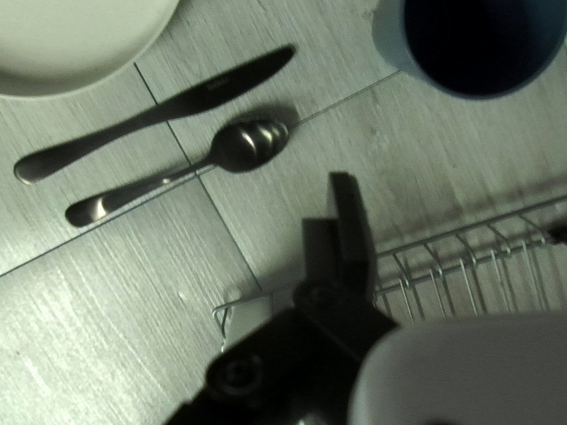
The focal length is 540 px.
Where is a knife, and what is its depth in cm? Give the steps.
Pixel: (203, 97)
Edges: (16, 176), (289, 60)
Size in pixels = sqrt((289 - 16)^2 + (176 - 60)^2) = 297 px
Physical size ≈ 23.7 cm
Depth = focal length * physical size / size in pixels = 540 * 23.7 / 297 = 43.1 cm
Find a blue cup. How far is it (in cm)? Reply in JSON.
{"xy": [471, 19], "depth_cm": 38.4}
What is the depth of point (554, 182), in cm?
44.8
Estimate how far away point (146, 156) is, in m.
0.435
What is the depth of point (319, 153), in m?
0.437
